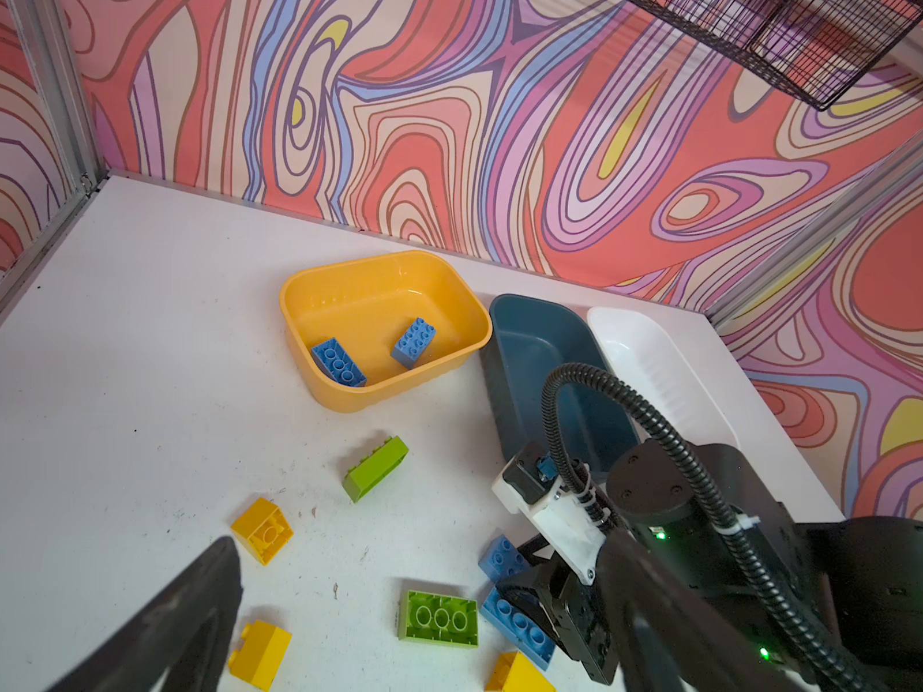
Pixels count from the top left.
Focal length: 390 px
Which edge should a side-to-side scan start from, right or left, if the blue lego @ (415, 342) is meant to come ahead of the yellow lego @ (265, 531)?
Right.
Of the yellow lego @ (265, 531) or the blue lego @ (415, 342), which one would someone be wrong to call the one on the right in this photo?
The yellow lego.
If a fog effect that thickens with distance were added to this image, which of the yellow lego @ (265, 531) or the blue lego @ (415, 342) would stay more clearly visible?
The yellow lego.
